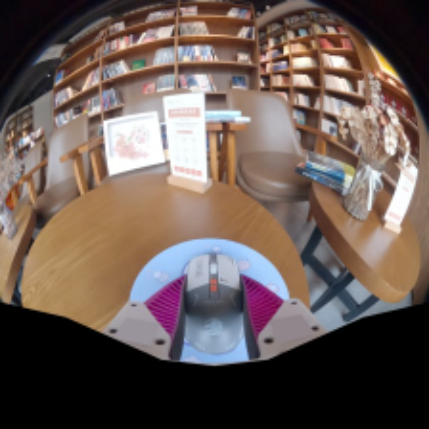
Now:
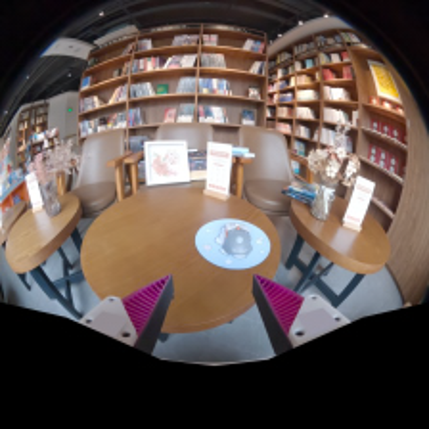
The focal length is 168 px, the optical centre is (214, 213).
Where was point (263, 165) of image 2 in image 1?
[261, 134]
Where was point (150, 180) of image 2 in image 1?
[112, 169]
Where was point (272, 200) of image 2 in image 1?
[281, 181]
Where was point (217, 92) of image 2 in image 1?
[200, 59]
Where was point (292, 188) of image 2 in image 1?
[310, 165]
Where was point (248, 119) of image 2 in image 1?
[238, 85]
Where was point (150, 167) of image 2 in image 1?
[112, 151]
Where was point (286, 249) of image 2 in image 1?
[295, 239]
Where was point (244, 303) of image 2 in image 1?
out of view
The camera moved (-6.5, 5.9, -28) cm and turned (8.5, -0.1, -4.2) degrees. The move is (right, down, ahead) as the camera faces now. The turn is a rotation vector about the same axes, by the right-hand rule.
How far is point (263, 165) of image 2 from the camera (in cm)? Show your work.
Match in image 1: (261, 134)
Lens distortion: too large to triangulate
Depth by eye ≈ 123.6 cm
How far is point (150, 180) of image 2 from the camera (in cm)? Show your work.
Match in image 1: (112, 169)
Lens distortion: too large to triangulate
Depth by eye ≈ 97.3 cm
